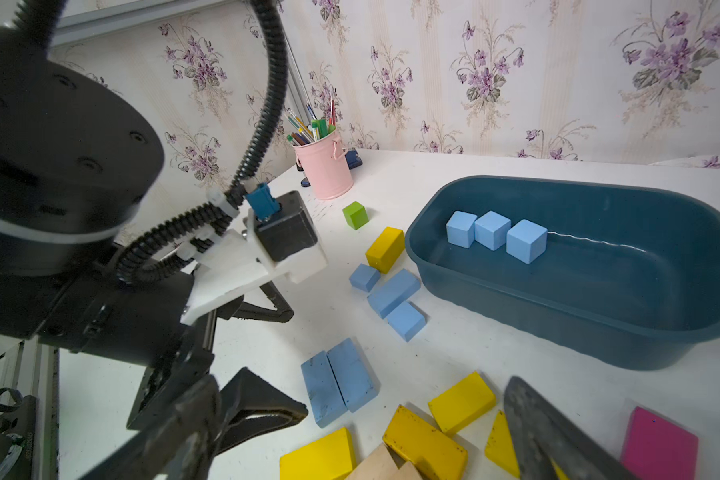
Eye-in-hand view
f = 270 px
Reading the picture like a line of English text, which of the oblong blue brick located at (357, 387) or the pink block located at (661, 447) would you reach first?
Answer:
the oblong blue brick
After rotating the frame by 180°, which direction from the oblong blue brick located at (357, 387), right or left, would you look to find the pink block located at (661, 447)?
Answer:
left
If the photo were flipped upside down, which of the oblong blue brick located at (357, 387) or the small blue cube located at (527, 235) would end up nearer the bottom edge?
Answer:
the small blue cube
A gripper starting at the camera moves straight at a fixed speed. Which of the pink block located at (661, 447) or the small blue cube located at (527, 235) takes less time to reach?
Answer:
the pink block
